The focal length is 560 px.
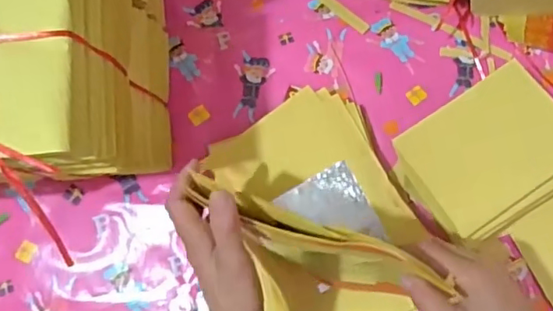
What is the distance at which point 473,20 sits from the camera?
2.042 feet

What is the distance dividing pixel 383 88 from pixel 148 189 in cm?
28.4

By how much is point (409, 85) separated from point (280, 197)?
196 millimetres

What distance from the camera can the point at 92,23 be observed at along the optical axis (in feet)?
1.47

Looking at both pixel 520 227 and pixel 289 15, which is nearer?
pixel 520 227

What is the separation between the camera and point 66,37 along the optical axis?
1.329 feet

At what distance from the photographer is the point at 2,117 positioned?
402 mm

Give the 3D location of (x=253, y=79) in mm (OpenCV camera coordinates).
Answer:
(-23, -89, 649)

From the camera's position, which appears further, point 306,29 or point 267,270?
point 306,29

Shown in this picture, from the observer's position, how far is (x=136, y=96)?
0.54 m

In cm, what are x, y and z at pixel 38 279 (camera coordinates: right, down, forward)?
(-24.1, 12.6, 63.7)

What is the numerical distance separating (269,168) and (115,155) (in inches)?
7.11

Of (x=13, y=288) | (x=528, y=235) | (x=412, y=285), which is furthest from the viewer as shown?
(x=13, y=288)

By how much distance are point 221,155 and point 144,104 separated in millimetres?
99

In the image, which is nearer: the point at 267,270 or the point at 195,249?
the point at 195,249

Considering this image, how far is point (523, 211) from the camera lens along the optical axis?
0.52 m

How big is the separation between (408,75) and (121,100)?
0.32m

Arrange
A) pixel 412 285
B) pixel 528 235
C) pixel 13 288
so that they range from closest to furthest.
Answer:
1. pixel 412 285
2. pixel 528 235
3. pixel 13 288

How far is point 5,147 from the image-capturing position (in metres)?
0.40

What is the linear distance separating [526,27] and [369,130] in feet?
0.73

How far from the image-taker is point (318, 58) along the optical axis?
64.3cm

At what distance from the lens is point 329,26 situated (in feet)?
2.12

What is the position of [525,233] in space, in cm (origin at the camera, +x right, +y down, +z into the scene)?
(27.1, 8.5, 57.8)
